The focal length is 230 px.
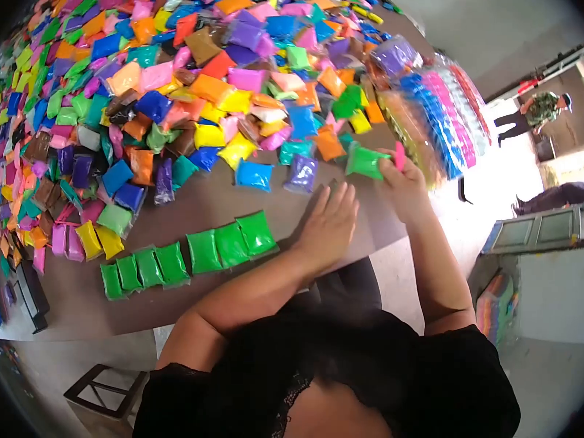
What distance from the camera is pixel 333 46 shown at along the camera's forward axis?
402mm

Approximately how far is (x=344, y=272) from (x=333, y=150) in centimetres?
31.2

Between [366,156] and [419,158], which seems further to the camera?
[419,158]

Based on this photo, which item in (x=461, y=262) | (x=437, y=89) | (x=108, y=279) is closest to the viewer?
(x=108, y=279)

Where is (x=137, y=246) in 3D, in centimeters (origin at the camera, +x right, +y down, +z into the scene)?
(-26.9, 5.0, 32.3)

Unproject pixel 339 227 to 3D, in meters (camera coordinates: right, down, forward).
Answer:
(0.081, 0.014, 0.373)

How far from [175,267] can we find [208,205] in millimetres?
120

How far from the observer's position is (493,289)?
1258 millimetres

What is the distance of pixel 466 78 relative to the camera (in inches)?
16.22

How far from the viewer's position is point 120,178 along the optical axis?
0.30m

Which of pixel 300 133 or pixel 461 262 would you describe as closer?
pixel 300 133

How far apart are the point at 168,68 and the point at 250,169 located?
0.25 metres

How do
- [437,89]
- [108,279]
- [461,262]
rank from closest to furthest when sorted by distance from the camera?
[108,279]
[437,89]
[461,262]

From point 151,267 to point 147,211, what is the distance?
98 mm

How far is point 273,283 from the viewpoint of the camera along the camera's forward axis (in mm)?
337

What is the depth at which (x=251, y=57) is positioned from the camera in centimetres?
31.5

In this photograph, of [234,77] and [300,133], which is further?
[300,133]

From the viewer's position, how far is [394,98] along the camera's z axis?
1.389ft

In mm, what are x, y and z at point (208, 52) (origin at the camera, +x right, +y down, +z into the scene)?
(-151, -294, 296)

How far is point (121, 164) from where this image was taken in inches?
11.99

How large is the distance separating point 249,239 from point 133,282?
22.5 cm

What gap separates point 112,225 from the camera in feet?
0.98

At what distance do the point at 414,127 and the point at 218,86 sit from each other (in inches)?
16.45
